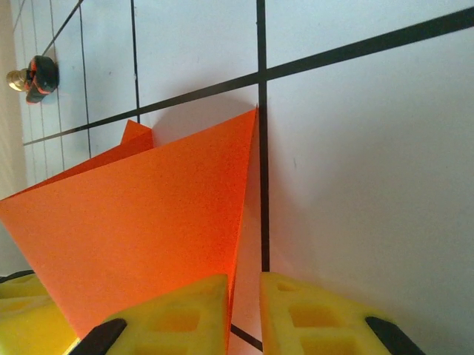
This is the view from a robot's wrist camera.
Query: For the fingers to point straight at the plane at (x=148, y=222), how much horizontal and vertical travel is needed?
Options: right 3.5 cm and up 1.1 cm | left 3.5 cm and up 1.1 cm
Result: left 3.5 cm and up 1.1 cm
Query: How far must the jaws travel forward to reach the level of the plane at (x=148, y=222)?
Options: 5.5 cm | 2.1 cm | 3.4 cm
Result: 2.1 cm
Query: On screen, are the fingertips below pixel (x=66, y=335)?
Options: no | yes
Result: no
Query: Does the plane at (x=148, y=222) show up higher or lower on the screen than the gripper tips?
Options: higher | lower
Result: higher
